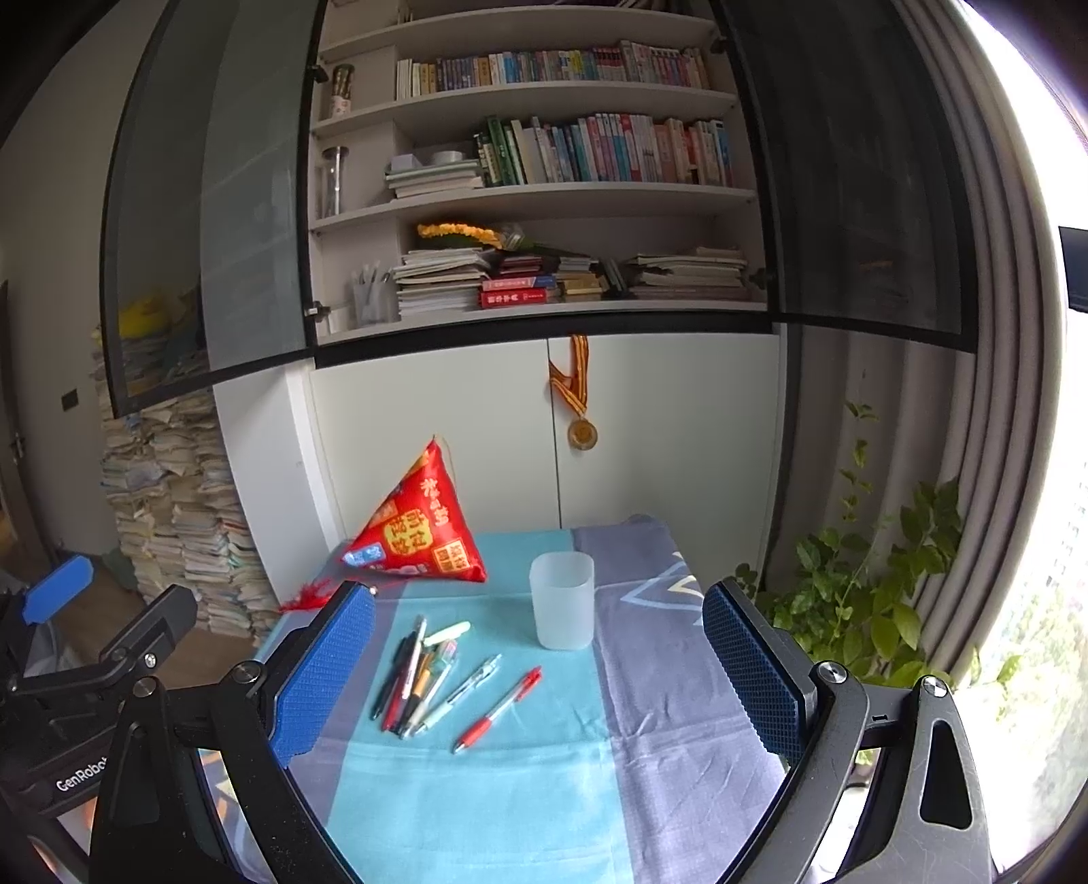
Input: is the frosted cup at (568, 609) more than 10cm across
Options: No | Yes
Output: No
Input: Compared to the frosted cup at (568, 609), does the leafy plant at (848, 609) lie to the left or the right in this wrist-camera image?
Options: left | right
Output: right
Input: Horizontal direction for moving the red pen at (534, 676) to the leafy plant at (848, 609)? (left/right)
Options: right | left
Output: right
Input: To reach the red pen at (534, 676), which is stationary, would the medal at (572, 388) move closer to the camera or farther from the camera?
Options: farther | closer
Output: closer
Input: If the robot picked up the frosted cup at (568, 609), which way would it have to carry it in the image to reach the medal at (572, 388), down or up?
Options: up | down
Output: up
